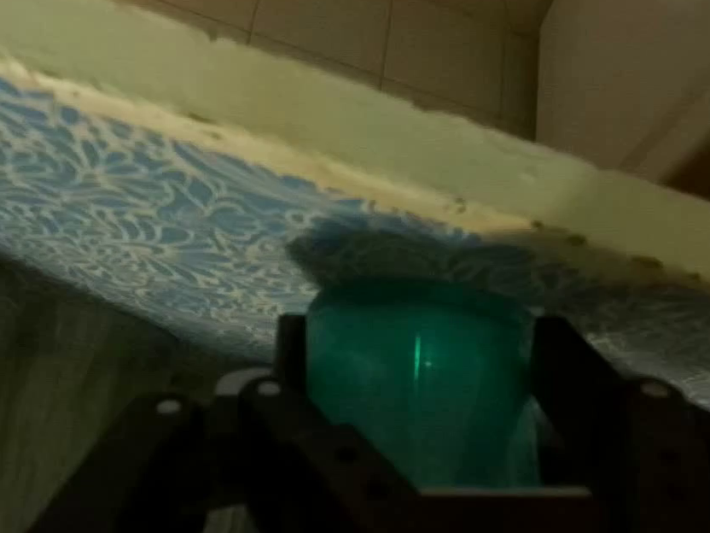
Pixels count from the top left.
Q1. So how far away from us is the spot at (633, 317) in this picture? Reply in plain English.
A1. About 6.7 inches from the camera.

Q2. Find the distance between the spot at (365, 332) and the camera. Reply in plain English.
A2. I'd estimate 5.9 inches.

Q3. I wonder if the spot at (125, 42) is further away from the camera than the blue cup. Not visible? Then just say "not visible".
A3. no

